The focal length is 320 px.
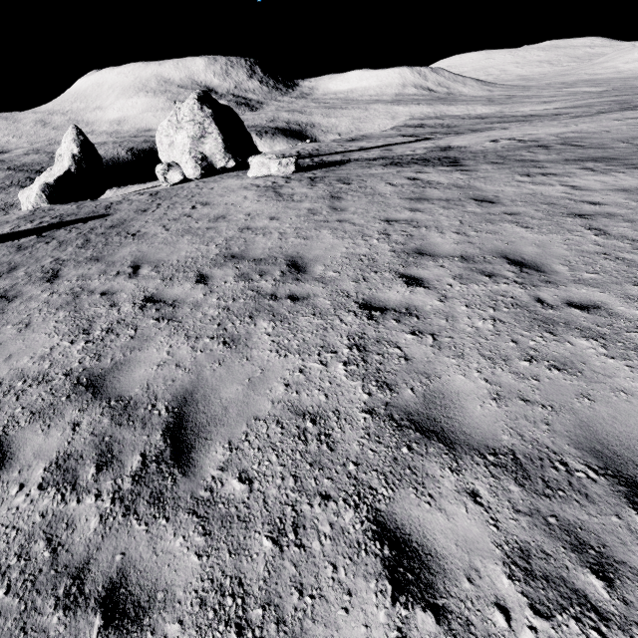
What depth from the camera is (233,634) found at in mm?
2029

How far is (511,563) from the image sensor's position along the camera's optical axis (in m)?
2.16

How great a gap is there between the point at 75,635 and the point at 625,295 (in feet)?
22.3

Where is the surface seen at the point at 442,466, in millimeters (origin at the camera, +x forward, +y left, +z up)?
(2764, -1067, -1274)

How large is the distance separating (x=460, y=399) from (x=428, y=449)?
0.72 metres

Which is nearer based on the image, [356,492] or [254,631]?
[254,631]

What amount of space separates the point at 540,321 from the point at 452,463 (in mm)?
2569

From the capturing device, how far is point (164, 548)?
2.48m

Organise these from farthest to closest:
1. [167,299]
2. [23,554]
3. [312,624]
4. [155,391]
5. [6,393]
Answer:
[167,299] > [6,393] > [155,391] > [23,554] > [312,624]

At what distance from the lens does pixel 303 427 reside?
3256mm

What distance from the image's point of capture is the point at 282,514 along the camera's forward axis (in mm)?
2584

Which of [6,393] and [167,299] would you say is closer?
[6,393]

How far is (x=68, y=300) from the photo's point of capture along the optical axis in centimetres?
645

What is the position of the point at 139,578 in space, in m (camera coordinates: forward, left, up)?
(2.34, 1.32, -1.90)

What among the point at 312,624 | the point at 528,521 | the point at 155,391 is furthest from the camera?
the point at 155,391

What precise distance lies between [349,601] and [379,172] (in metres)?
15.0

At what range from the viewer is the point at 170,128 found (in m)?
23.8

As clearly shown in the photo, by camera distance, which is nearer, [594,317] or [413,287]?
[594,317]

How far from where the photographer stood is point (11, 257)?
9.61 metres

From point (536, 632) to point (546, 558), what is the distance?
44 centimetres

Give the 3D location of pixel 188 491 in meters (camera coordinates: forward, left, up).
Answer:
(2.83, 1.15, -1.54)

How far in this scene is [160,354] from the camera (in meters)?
4.54

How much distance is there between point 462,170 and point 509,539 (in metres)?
12.8
